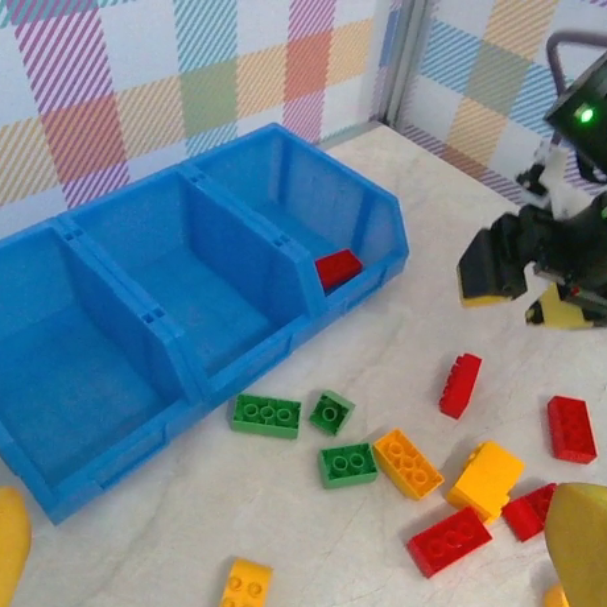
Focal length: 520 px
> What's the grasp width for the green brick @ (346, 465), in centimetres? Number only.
4.8
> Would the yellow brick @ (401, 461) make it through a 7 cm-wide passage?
yes
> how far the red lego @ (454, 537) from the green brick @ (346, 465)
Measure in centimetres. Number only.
10.7
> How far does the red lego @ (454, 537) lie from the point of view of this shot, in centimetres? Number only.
43.0
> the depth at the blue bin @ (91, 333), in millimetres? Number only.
563
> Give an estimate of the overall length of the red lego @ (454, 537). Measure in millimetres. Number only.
67
